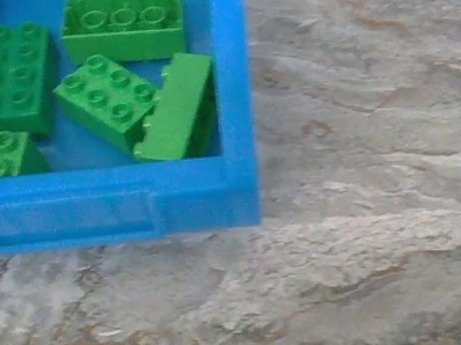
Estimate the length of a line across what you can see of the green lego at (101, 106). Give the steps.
Actual size ≈ 3.5 cm
Edges: (88, 128), (124, 69)
Size in the image = √((124 - 88)² + (128 - 69)²) = 69 px
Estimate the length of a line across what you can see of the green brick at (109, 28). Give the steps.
Actual size ≈ 6.3 cm
Edges: (62, 32), (183, 24)
Size in the image = √((183 - 62)² + (32 - 24)²) = 121 px
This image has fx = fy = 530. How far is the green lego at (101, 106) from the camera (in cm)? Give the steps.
Depth = focal length × actual size / size in the image = 530 × 3.5 / 69 = 26.9 cm
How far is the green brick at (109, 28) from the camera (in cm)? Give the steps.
Depth = focal length × actual size / size in the image = 530 × 6.3 / 121 = 27.6 cm
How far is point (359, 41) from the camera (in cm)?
31.0
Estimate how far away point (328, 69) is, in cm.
29.9
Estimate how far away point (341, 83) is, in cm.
29.5
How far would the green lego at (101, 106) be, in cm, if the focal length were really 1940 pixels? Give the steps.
Depth = focal length × actual size / size in the image = 1940 × 3.5 / 69 = 98.4 cm
